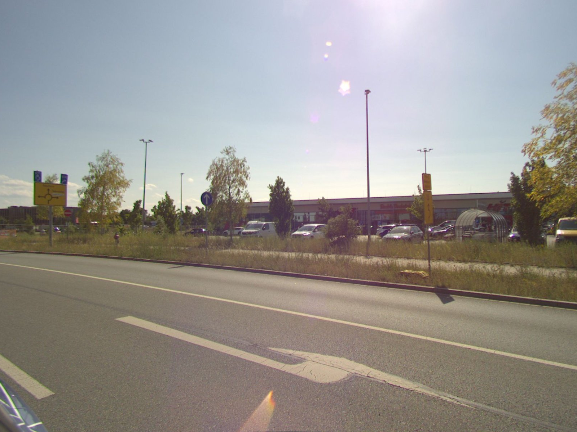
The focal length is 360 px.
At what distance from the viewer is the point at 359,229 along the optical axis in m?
18.4

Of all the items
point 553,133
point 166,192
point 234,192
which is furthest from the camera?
point 166,192

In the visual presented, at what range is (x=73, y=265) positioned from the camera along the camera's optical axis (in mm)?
13577

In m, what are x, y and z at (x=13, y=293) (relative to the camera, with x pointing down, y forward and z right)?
(1.58, 7.62, -5.78)

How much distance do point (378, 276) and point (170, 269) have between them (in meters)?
7.02

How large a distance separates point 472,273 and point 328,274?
12.9 feet

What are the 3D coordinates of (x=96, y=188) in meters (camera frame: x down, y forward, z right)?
(-2.26, 30.84, -16.38)

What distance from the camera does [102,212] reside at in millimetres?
31138

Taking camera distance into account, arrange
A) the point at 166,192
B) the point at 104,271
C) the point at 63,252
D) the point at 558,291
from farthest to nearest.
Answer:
the point at 166,192
the point at 63,252
the point at 104,271
the point at 558,291

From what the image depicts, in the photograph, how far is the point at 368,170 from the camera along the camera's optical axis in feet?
79.7

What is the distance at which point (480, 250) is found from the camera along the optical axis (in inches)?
548

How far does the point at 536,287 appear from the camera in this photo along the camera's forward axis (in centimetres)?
772

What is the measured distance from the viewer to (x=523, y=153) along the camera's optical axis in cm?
1343

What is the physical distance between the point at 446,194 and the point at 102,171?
4966 centimetres

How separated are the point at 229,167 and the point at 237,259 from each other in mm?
10715

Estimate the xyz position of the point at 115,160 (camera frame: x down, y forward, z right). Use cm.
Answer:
(-488, 3250, -1556)

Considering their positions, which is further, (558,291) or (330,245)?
(330,245)

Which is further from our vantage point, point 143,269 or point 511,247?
point 511,247

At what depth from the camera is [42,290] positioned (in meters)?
7.73

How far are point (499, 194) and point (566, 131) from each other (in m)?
47.5

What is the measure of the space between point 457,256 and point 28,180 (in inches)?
939

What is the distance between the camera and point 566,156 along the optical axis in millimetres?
12660

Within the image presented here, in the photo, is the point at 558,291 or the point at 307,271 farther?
the point at 307,271
